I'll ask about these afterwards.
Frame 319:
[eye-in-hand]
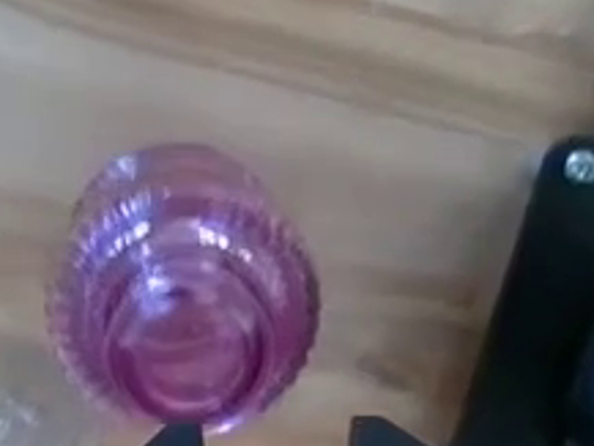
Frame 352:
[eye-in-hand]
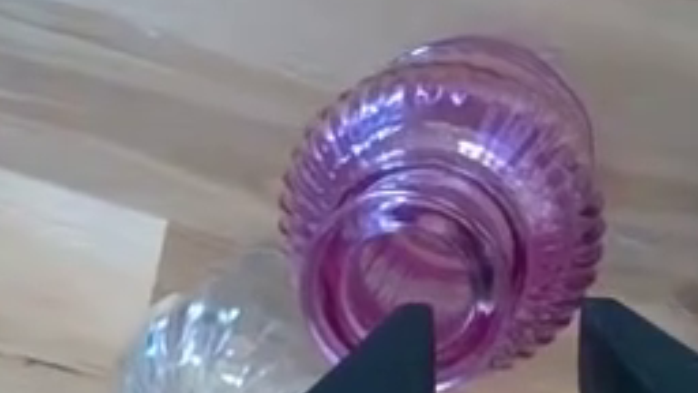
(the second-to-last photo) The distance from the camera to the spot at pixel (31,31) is 263 mm.
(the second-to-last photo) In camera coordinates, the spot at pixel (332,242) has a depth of 286 mm.
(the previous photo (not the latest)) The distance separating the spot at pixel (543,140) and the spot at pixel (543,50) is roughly 27 mm.
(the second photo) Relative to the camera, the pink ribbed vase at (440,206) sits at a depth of 133 mm.
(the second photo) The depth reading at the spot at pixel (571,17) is 233 mm.
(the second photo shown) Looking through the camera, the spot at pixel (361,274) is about 133 mm away.
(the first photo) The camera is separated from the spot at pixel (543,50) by 289 mm.
